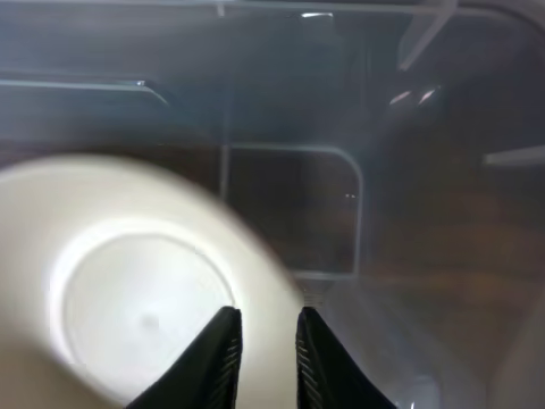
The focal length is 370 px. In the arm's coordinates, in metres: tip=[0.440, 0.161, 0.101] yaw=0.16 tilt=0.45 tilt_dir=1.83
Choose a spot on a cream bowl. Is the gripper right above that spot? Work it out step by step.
Cream bowl: at (75, 297)
Where the gripper would land: (274, 270)
Offset right in the picture ≈ -0.091 m
Offset up in the picture ≈ -0.008 m
Picture right, in the arm's axes = (cos(yaw), sin(yaw)) = (cos(0.16), sin(0.16)) = (0.987, 0.159)
Picture up, in the arm's axes = (-sin(yaw), cos(yaw)) = (-0.159, 0.987)
Move = offset right × picture right + offset up × picture up = -0.091 × (0.987, 0.159) + (-0.008) × (-0.159, 0.987) = (-0.089, -0.022) m
Target = tip + move = (0.440, 0.161) + (-0.089, -0.022) = (0.351, 0.139) m
Distance to move = √((-0.089)² + (-0.022)²) = 0.092 m
Lined up (within 0.02 m)? 0.092 ≥ 0.02, so no
